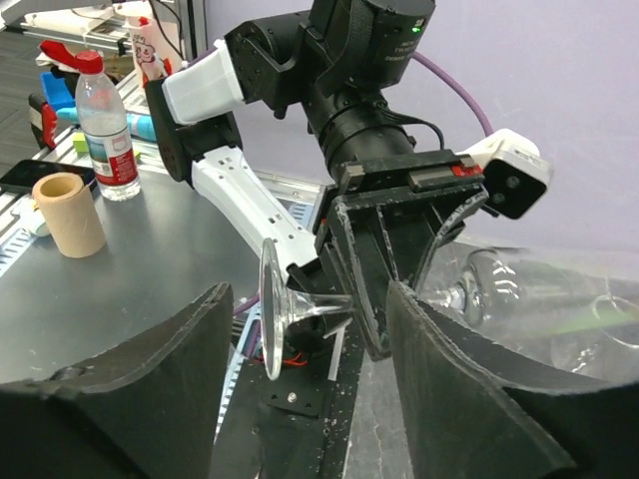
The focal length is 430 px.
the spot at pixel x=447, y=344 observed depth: 3.6 inches.
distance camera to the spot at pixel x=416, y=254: 9.9 inches.
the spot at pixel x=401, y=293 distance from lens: 5.0 inches.
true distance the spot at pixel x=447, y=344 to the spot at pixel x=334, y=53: 9.0 inches.
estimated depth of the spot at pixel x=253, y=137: 29.1 inches.
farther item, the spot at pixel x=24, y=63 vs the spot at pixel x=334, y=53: The spot at pixel x=24, y=63.
